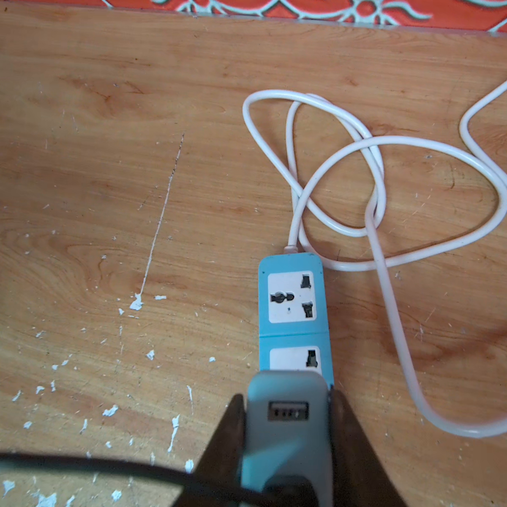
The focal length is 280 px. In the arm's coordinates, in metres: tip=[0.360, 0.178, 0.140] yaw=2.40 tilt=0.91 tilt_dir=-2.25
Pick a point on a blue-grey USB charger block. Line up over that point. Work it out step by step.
Blue-grey USB charger block: pixel (289, 421)
Where the gripper would land: (290, 409)
Error right in the picture ~ 0.001 m
Error up in the picture ~ -0.002 m
Picture right, in the arm's axes = (cos(yaw), sin(yaw)) = (cos(2.40), sin(2.40)) = (-0.737, 0.675)
Picture up, in the arm's axes = (-sin(yaw), cos(yaw)) = (-0.675, -0.737)
Move = error right * picture right + error up * picture up = 0.001 * (-0.737, 0.675) + (-0.002) * (-0.675, -0.737) = (0.001, 0.002) m
New position = tip + move = (0.360, 0.178) + (0.001, 0.002) = (0.361, 0.180) m
Length of the move = sqrt(0.001**2 + 0.002**2) = 0.002 m
Already lined up (within 0.02 m)? 0.002 < 0.02, so yes
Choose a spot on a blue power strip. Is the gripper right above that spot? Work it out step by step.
Blue power strip: pixel (293, 299)
Where the gripper would land: (290, 409)
Error right in the picture ~ -0.005 m
Error up in the picture ~ 0.060 m
Picture right, in the arm's axes = (cos(yaw), sin(yaw)) = (cos(2.40), sin(2.40)) = (-0.737, 0.675)
Picture up, in the arm's axes = (-sin(yaw), cos(yaw)) = (-0.675, -0.737)
Move = error right * picture right + error up * picture up = -0.005 * (-0.737, 0.675) + 0.060 * (-0.675, -0.737) = (-0.037, -0.048) m
New position = tip + move = (0.360, 0.178) + (-0.037, -0.048) = (0.323, 0.130) m
Length of the move = sqrt((-0.037)**2 + (-0.048)**2) = 0.061 m
Lined up (within 0.02 m)? 0.061 >= 0.02, so no
